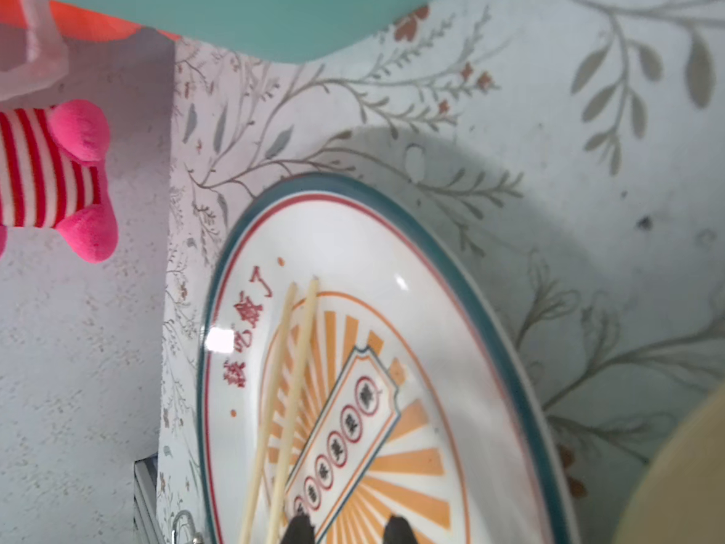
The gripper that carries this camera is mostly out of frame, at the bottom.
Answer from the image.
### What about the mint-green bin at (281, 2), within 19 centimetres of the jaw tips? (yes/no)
yes

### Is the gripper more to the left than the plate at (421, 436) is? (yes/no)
yes

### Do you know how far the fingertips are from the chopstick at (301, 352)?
approx. 3.4 inches

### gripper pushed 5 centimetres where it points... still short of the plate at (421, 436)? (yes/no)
no

